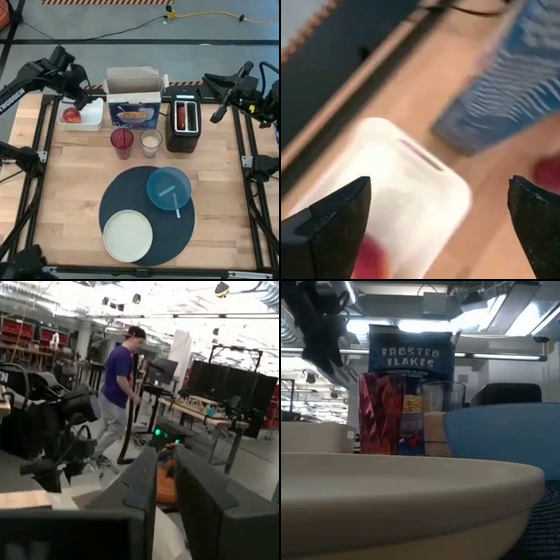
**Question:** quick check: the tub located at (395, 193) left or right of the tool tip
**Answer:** Left

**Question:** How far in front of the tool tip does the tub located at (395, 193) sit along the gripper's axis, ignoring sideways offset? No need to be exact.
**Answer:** 18 cm

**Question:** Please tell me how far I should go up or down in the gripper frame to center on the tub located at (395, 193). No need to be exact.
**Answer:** Down by 11 cm

